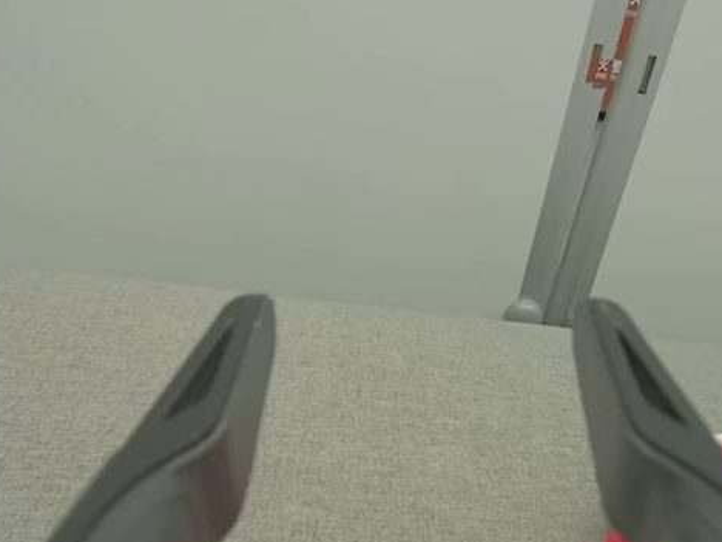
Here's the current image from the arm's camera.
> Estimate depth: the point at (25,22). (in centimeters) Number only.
65.9
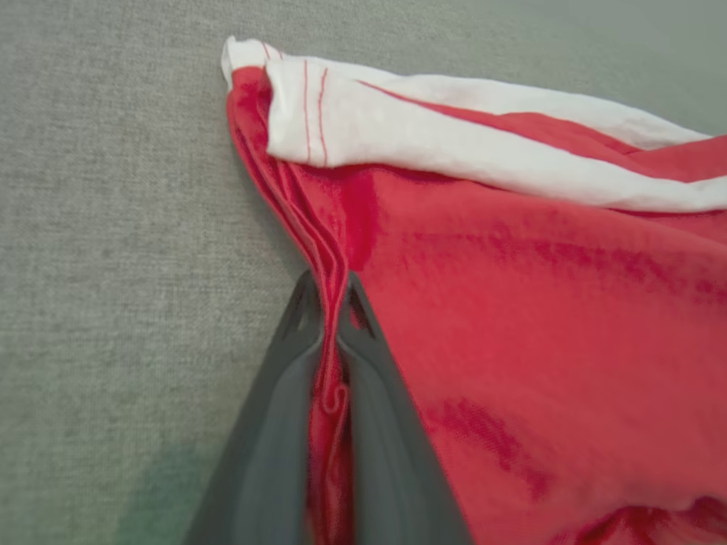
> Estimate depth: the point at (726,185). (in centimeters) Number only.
16.0
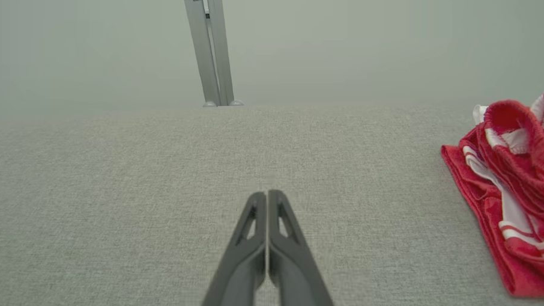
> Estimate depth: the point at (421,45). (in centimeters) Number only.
67.1
